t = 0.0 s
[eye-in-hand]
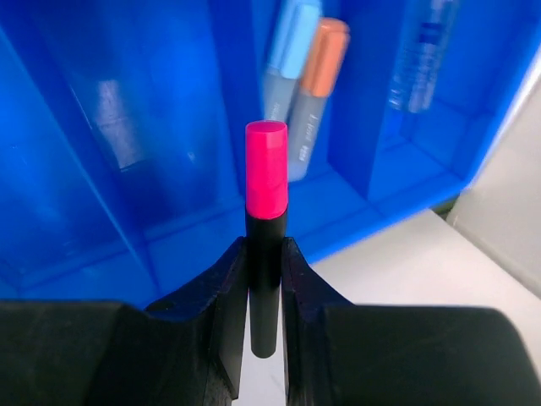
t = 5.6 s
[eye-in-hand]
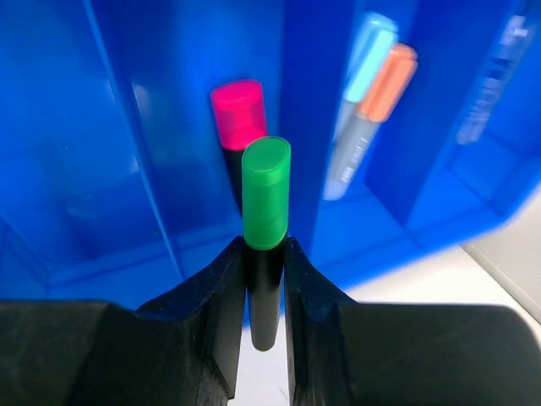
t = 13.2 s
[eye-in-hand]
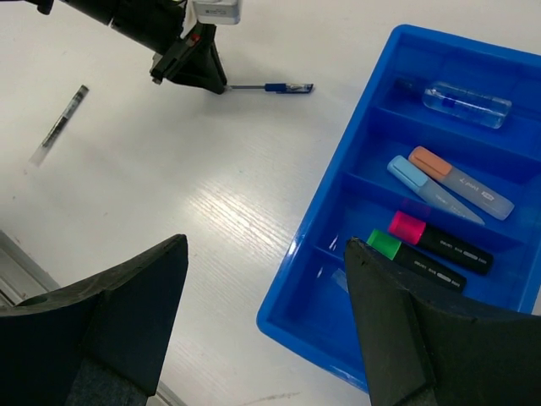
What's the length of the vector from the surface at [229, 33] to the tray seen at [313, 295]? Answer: 396 millimeters.
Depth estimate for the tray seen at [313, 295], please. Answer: 368 millimeters.
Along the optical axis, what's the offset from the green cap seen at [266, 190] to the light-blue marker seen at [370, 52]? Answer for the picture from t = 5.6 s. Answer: 68 millimeters.
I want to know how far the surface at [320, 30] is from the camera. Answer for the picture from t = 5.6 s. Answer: 136 millimeters.
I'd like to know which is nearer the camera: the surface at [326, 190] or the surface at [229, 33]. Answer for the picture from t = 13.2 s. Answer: The surface at [326, 190].
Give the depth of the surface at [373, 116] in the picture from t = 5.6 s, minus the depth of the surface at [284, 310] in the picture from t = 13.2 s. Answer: -129 millimeters.
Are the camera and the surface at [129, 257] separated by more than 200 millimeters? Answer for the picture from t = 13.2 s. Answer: Yep.
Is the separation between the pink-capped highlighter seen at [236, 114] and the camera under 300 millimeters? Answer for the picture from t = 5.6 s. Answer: Yep.
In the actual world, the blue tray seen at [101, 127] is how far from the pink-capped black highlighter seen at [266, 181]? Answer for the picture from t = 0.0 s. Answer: 121 millimeters.
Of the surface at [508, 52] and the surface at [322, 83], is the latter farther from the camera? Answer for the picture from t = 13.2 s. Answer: Yep.
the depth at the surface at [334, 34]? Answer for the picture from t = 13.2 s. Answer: 463 millimeters.
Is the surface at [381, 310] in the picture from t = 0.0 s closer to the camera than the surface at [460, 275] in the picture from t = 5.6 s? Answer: Yep.
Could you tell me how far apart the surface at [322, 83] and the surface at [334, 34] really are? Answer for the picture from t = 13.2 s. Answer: 82 millimeters.
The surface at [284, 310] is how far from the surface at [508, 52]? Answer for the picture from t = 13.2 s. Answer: 338 millimeters.
